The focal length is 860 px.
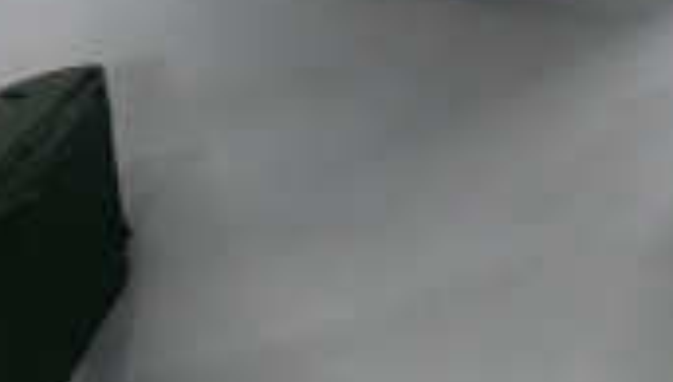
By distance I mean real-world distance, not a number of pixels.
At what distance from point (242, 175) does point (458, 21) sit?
36 mm

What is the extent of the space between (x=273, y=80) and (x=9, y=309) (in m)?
0.050

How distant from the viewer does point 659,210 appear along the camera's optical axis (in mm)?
103

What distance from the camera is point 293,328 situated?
3.99 inches

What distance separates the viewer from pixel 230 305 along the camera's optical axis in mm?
103

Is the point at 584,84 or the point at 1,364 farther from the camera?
the point at 584,84

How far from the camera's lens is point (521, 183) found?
106 millimetres

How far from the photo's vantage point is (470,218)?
0.104 meters

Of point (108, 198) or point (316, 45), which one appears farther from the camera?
point (316, 45)

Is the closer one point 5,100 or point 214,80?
point 5,100

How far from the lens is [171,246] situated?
10.6cm

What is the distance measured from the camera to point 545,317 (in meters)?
0.100

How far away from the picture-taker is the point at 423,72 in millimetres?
112

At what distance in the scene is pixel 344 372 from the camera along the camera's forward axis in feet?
0.325

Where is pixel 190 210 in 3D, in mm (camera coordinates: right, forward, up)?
(-18, 107, -2)

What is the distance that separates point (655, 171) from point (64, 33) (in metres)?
0.080

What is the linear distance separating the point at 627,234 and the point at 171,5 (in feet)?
0.221

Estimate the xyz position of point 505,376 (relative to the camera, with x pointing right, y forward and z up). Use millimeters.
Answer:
(19, 98, -21)

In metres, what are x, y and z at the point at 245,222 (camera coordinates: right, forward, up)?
(-0.011, 0.106, -0.004)

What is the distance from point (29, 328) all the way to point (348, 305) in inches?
1.47

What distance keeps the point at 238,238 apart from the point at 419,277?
22 mm
